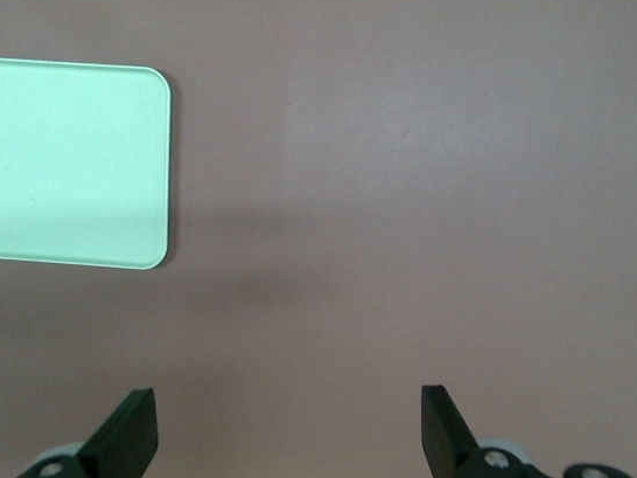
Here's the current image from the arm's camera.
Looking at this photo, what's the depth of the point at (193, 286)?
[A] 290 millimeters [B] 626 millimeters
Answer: B
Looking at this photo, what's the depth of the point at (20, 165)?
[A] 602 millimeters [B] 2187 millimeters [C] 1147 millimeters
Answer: A
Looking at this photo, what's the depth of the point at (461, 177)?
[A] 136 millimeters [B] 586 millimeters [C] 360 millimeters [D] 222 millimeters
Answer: B
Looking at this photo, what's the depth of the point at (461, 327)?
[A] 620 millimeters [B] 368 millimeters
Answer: A
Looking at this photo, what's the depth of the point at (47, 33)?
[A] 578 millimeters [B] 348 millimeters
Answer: A
